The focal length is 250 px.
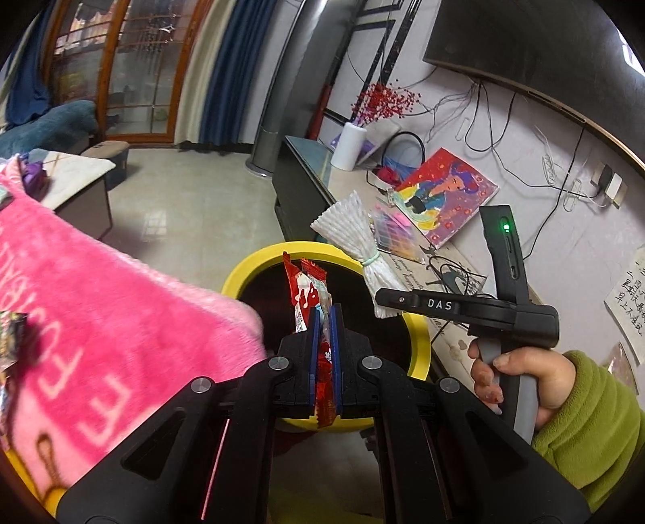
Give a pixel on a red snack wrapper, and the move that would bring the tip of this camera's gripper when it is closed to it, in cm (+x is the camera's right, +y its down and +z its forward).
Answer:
[308, 292], offset (-0.8, -1.3, 1.7)

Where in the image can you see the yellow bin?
(419, 347)

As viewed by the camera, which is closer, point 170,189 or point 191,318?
point 191,318

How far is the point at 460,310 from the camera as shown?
157mm

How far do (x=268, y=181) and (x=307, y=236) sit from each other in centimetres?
96.6

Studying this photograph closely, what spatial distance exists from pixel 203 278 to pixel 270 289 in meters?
0.649

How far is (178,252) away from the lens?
3.084 ft

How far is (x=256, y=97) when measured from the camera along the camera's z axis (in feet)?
5.464

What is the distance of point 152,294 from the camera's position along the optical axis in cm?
17.4

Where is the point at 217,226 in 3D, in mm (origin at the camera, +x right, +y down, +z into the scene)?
(-522, -151, 1152)

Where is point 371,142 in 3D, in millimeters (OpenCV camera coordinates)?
(234, -538, 1074)

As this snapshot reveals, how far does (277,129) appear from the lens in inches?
61.05

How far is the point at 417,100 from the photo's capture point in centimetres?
78.9

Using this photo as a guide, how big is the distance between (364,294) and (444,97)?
2.940 feet

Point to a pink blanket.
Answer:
(101, 323)

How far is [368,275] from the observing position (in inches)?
10.41

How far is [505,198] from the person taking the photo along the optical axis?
61.1 cm

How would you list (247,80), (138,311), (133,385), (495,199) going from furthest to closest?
1. (247,80)
2. (495,199)
3. (138,311)
4. (133,385)

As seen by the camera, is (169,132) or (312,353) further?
(169,132)

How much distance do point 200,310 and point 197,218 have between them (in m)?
1.135
